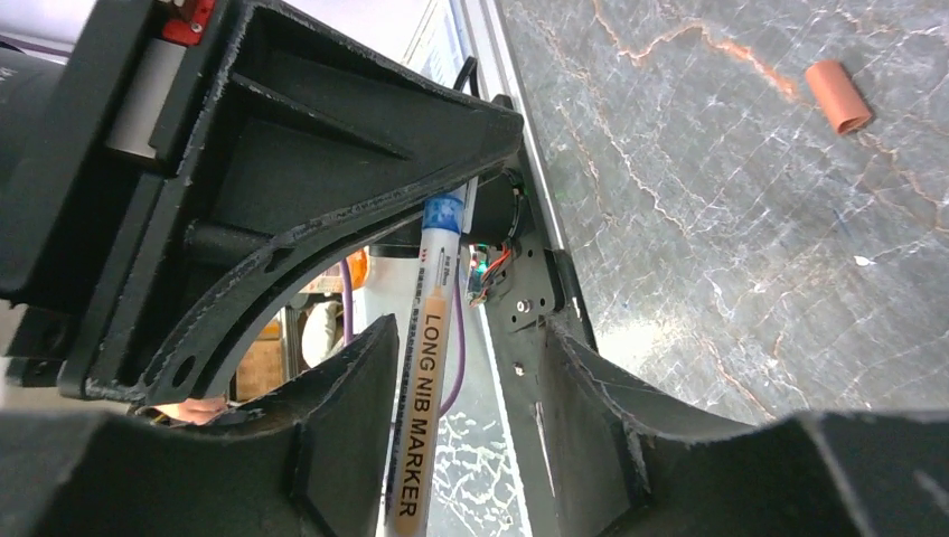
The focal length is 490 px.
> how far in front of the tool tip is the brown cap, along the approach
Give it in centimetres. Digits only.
9.1
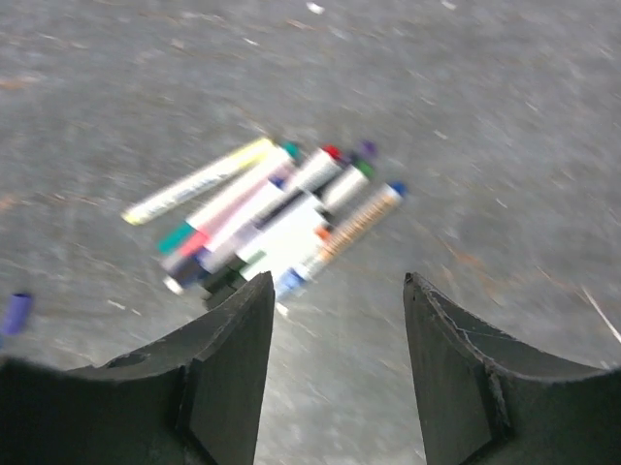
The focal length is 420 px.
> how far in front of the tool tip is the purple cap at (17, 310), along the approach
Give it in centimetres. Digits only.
7.2
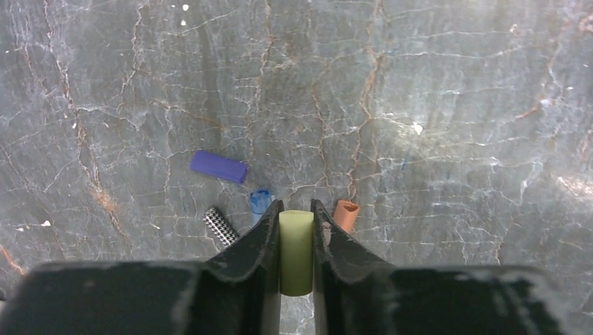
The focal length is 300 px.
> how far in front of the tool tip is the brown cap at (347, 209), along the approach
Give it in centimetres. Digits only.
1.2
